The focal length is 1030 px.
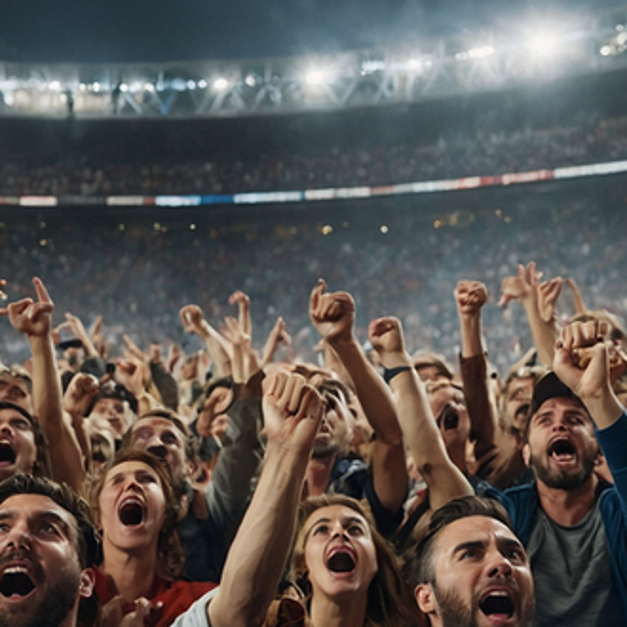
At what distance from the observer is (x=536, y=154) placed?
24.3 m

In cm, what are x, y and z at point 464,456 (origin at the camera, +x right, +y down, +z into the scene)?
(77, 73, 524)

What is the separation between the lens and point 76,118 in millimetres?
24599

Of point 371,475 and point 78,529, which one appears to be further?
point 371,475

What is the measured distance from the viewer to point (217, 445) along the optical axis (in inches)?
232

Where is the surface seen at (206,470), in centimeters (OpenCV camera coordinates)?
(-59, 87, 564)

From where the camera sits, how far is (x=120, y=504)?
355 centimetres

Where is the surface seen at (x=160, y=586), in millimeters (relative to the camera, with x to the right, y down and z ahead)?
(-540, 962, 3574)

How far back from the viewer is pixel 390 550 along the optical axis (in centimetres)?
344

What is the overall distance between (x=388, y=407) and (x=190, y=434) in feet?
8.19

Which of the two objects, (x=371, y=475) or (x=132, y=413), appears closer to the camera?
(x=371, y=475)

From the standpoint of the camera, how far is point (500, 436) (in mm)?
5047

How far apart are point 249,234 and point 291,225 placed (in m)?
1.04

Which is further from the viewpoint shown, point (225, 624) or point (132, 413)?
point (132, 413)

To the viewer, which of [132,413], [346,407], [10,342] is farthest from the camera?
[10,342]

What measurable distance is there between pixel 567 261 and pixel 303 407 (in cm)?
2160

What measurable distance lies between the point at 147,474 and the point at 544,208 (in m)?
21.5

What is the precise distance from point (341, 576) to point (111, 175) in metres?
23.5

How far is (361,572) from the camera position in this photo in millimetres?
3241

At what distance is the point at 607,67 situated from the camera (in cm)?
2291

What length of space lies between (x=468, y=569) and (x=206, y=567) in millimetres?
1785

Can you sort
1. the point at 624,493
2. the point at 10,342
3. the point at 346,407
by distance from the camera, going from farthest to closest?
1. the point at 10,342
2. the point at 346,407
3. the point at 624,493

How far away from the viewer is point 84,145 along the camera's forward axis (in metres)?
25.6
